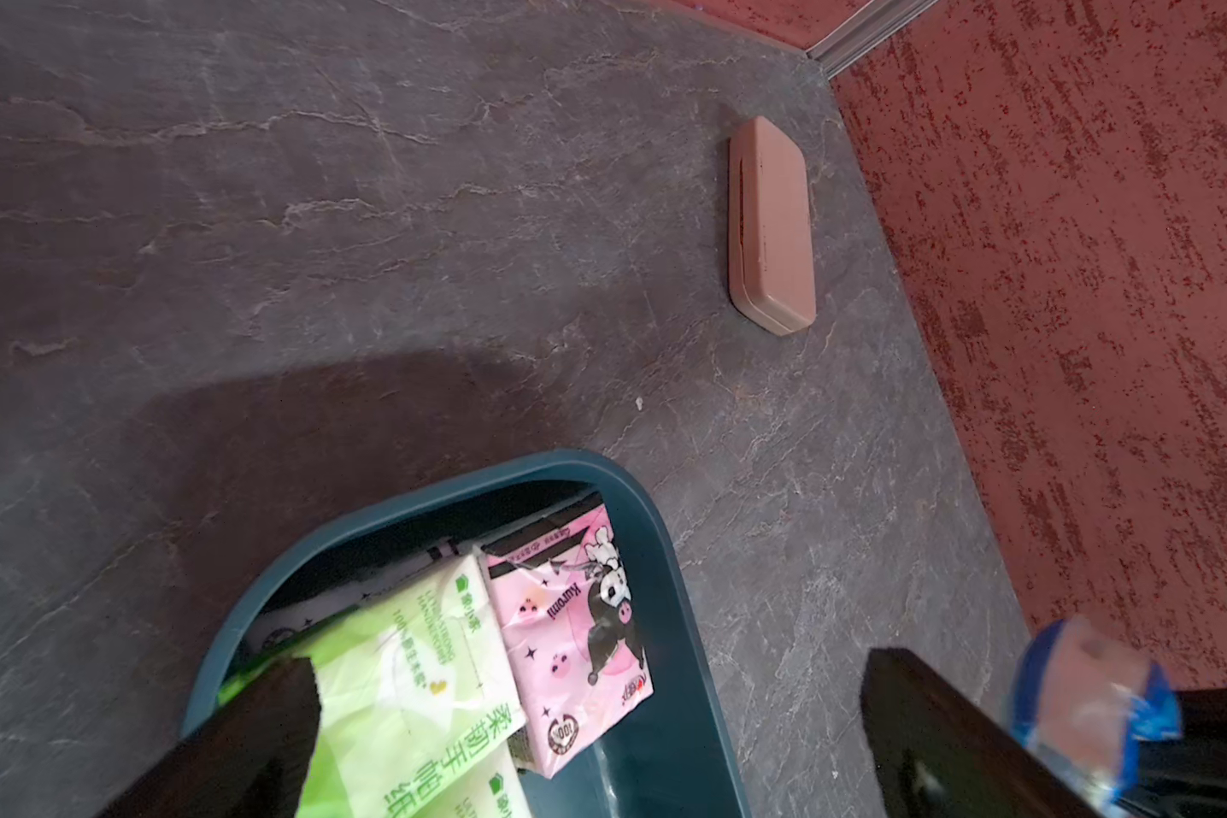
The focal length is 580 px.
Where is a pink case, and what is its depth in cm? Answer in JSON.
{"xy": [770, 229], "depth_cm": 42.6}
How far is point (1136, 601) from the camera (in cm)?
58.7
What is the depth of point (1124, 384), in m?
0.569
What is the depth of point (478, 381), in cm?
27.2
